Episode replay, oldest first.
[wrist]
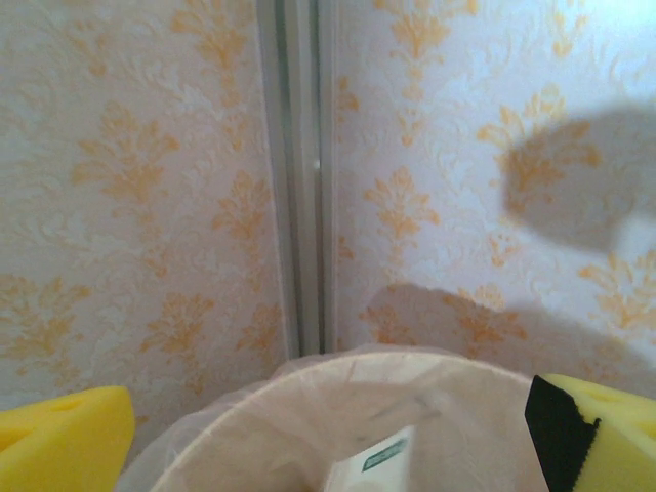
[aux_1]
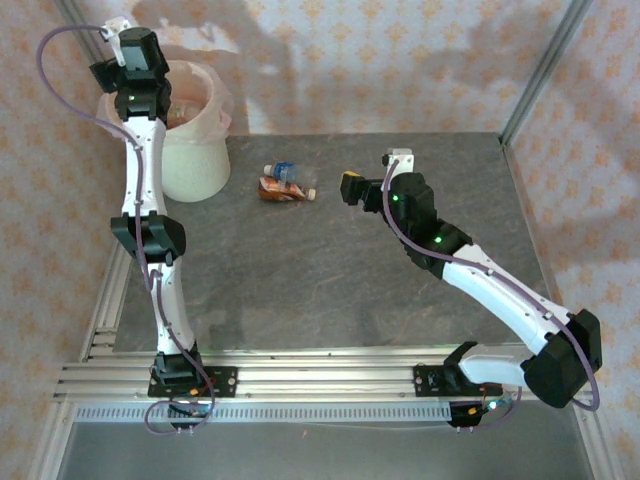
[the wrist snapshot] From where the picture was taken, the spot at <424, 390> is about 23.4 centimeters away.
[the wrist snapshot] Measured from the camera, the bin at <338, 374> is 23.0 centimeters away.
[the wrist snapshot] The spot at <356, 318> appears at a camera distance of 36.7 centimeters.
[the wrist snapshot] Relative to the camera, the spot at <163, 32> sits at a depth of 19.8 centimeters.
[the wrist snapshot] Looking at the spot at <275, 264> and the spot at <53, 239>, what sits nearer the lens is the spot at <53, 239>.
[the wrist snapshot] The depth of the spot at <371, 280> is 33.1 centimeters.
